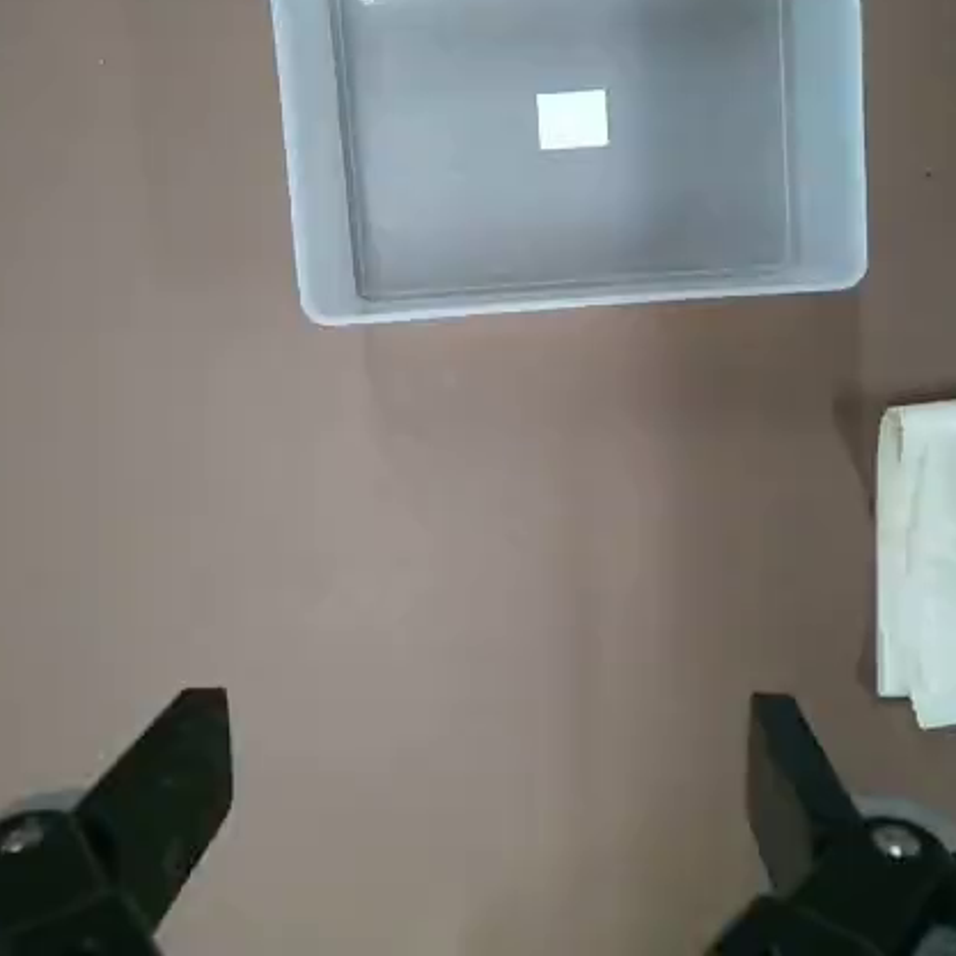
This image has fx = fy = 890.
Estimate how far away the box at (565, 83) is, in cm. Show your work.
Real size ≈ 32.5 cm
Edges: (282, 104), (861, 62)
Size in the image = √((861 − 282)² + (104 − 62)²) = 581 px
Distance = focal length × real size ÷ size in the image = 890 × 32.5 ÷ 581 = 49.8 cm
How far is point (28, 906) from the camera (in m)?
0.09
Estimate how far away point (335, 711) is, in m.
0.64
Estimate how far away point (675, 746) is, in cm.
64.3
